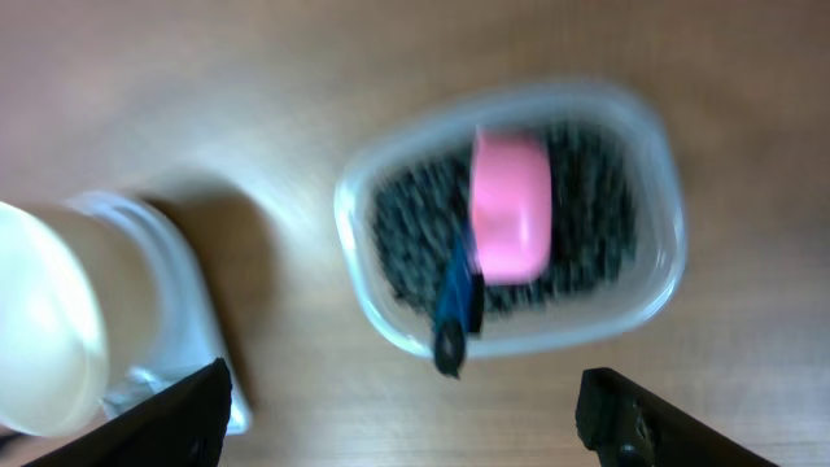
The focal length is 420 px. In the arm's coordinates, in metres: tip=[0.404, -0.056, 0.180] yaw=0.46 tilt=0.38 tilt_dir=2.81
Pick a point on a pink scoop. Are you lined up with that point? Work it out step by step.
Pink scoop: at (511, 203)
Where the gripper would land: (476, 267)
Error right in the image ≈ 0.016 m
Error up in the image ≈ 0.034 m
Image right, in the arm's axes = (cos(yaw), sin(yaw)) = (cos(0.46), sin(0.46)) = (0.896, 0.444)
Image up, in the arm's axes = (-sin(yaw), cos(yaw)) = (-0.444, 0.896)
Move = error right × image right + error up × image up = 0.016 × (0.896, 0.444) + 0.034 × (-0.444, 0.896) = (-0.001, 0.038) m
Goal = tip + move = (0.404, -0.056) + (-0.001, 0.038) = (0.403, -0.018) m
Distance to move = √((-0.001)² + 0.038²) = 0.038 m
Lined up (within 0.02 m)? 0.038 ≥ 0.02, so no
